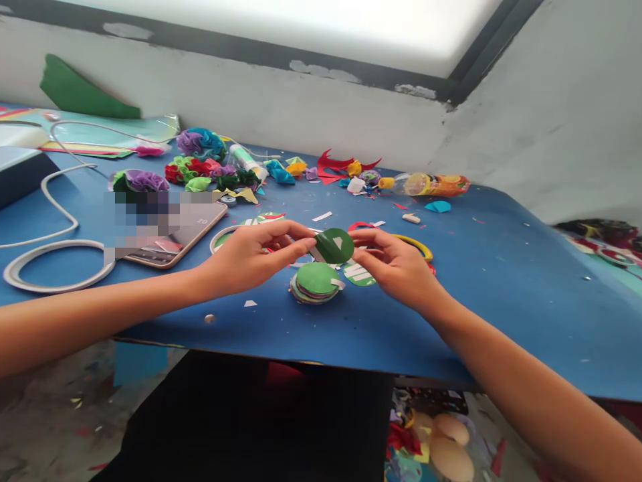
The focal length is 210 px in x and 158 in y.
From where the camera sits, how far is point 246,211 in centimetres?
34.2

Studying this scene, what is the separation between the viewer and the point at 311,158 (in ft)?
1.824

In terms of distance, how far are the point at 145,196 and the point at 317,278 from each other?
35.4 cm

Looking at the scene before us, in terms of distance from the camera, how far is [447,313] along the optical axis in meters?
0.205

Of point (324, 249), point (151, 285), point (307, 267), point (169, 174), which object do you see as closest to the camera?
point (151, 285)

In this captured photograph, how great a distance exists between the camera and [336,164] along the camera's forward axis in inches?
21.15

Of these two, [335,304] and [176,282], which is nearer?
[176,282]

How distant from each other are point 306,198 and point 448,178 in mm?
315

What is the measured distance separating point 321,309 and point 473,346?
0.142m

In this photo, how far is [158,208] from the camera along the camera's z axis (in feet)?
1.122

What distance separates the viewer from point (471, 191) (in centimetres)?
61.6

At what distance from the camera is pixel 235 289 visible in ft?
0.554

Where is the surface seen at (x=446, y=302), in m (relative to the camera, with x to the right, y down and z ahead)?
(0.111, 0.074, 0.207)

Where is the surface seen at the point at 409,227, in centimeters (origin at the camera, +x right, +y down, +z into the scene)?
(16.0, -3.4, 41.4)

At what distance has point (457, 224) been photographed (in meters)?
0.468

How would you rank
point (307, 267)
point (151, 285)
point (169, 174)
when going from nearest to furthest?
point (151, 285)
point (307, 267)
point (169, 174)

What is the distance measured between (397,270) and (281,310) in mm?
137

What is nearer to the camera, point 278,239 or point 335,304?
point 278,239

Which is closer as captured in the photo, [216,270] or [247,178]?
[216,270]

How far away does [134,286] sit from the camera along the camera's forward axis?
0.486 feet

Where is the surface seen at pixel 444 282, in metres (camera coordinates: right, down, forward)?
(0.171, 0.077, 0.323)

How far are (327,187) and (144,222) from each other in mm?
359

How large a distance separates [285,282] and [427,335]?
177mm
